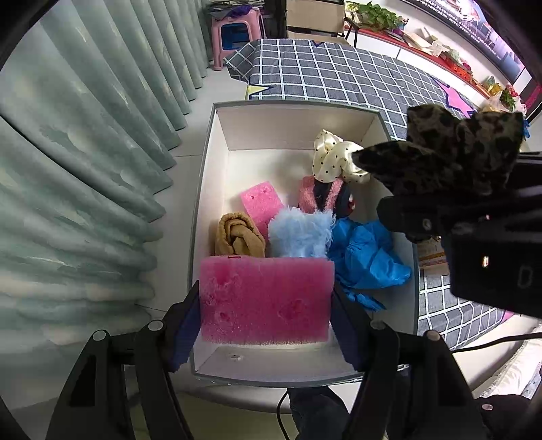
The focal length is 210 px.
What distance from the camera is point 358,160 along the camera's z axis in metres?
0.070

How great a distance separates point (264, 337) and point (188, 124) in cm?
118.2

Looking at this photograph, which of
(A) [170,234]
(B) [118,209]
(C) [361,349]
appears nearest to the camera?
(C) [361,349]

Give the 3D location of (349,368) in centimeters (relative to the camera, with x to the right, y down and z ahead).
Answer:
(7.7, 12.6, 14.9)

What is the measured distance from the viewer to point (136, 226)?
26.37 inches

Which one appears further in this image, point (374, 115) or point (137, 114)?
point (137, 114)

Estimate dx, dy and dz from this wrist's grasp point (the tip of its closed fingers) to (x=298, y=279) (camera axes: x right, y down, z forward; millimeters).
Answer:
(17, -11, -31)

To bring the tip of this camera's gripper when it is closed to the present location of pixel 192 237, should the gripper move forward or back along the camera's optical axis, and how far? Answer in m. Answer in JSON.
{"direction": "forward", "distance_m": 0.037}

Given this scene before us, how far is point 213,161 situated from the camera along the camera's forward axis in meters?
0.218

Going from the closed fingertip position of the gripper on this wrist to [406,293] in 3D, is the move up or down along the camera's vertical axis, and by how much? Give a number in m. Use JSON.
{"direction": "down", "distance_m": 0.027}

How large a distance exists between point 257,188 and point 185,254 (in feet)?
2.198

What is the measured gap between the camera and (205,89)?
1068mm

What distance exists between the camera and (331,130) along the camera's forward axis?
0.244 m

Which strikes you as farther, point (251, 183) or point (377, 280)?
point (251, 183)

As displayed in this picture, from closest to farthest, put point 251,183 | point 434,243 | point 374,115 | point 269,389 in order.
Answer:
1. point 434,243
2. point 374,115
3. point 251,183
4. point 269,389

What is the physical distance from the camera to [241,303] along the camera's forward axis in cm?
9.7

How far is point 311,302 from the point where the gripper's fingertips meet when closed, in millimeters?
40

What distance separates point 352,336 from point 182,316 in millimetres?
72

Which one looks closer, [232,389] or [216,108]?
[216,108]

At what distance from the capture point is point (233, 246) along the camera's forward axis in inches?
7.65

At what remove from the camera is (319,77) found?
1.120 ft

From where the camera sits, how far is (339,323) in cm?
8.6

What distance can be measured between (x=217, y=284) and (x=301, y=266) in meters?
0.042

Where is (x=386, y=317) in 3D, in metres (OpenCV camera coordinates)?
(0.138, 0.100, 0.194)

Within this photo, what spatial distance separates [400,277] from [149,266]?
0.878 m

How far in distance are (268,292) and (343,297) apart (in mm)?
37

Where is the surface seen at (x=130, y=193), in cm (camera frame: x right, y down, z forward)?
(-47.3, -12.9, 60.8)
